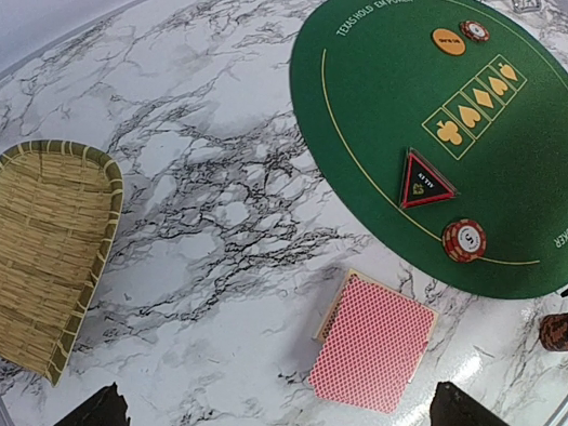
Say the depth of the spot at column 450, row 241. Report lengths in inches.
12.6 in
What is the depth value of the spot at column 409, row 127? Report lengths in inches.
14.6 in
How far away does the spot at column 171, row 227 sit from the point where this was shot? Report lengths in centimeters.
31.5 cm
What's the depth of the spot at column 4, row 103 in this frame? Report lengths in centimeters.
35.0 cm
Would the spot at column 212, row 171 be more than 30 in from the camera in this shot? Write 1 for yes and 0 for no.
0
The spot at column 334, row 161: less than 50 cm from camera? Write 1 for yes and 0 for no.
1
